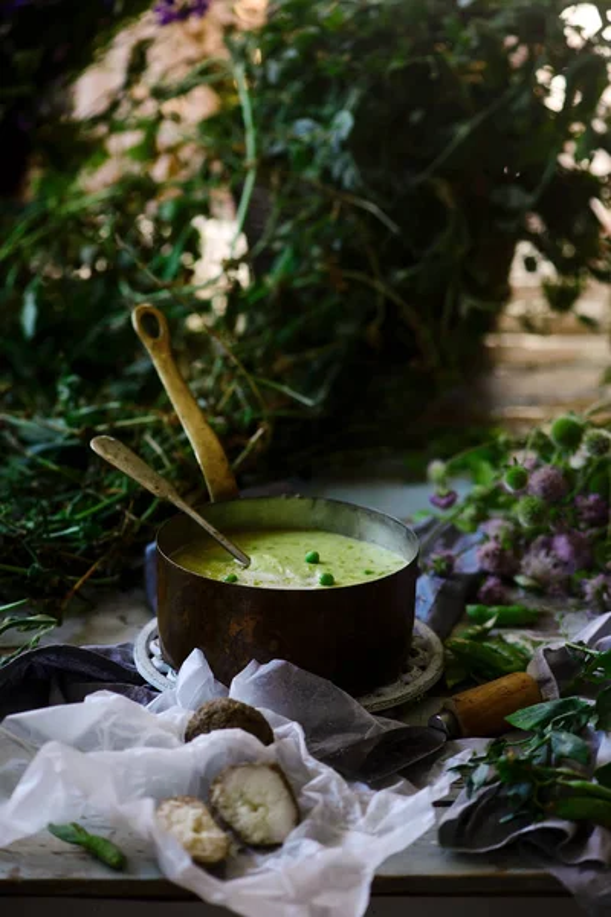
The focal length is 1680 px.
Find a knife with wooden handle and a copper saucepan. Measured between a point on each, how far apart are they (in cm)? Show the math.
Knife with wooden handle: pixel (439, 729), depth ≈ 102.2 cm
Copper saucepan: pixel (274, 615), depth ≈ 99.4 cm
Offset in the image plane ≈ 12.3 cm
Depth offset = 102.2 − 99.4 = 2.8 cm
Total distance = √(offset in the image plane² + depth offset²) = √(12.3² + 2.8²) = 12.6 cm
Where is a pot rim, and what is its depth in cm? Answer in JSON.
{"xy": [295, 589], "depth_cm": 98.8}
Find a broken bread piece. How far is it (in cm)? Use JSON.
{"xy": [228, 720], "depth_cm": 94.9}
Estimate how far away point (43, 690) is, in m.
1.068
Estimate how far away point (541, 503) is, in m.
1.237
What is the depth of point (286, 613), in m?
0.994
